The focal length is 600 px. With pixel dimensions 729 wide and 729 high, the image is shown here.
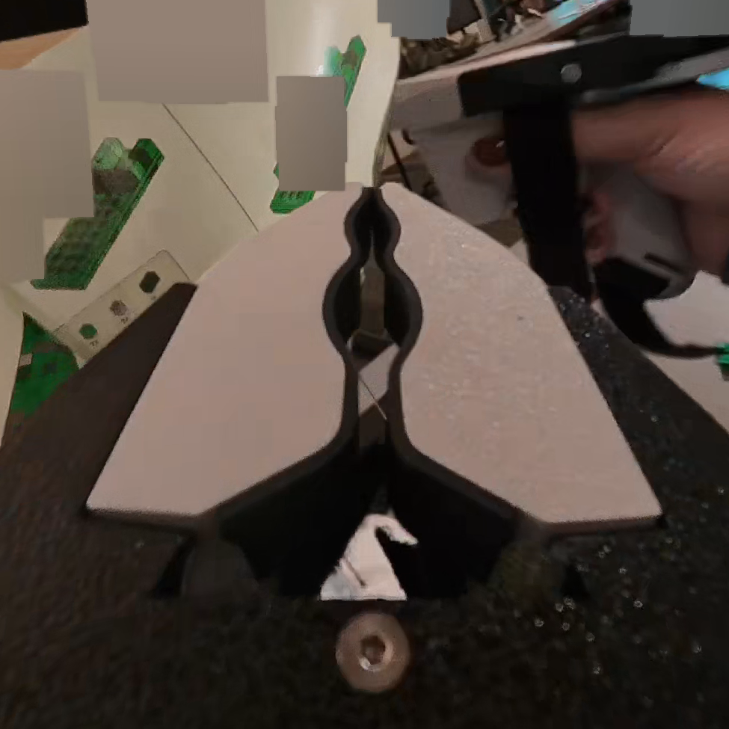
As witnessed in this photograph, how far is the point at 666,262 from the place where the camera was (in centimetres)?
22.0

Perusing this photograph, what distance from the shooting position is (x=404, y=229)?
107 millimetres

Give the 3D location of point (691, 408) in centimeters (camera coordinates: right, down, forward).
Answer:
(4.1, 0.4, 7.9)

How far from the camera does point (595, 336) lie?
3.47 inches

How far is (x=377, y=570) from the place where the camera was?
0.428 metres

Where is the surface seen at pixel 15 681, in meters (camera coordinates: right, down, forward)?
(-0.028, 0.024, 0.055)

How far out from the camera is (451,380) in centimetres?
8.2

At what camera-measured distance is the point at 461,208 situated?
221 mm

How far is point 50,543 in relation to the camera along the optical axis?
67 mm

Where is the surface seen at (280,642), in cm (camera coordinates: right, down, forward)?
(-0.7, 2.2, 5.7)

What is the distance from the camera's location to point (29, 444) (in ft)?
0.245

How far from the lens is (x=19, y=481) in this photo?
2.81 inches
